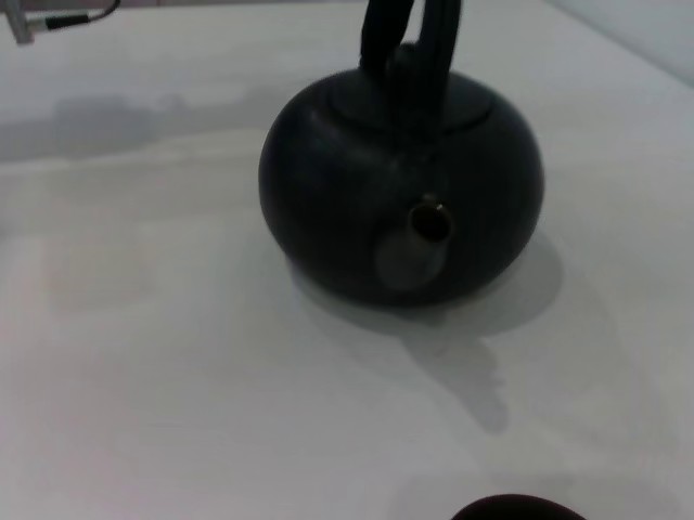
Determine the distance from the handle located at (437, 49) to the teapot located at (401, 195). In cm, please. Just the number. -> 5.3
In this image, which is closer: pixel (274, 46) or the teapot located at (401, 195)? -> teapot located at (401, 195)
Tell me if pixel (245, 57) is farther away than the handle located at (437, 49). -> Yes
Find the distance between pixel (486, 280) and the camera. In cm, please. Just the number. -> 28.1
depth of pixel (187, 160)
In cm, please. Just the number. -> 39.7
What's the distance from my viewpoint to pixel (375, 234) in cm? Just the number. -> 24.8
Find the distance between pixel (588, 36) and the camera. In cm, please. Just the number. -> 59.5
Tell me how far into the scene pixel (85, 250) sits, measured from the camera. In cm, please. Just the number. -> 32.2
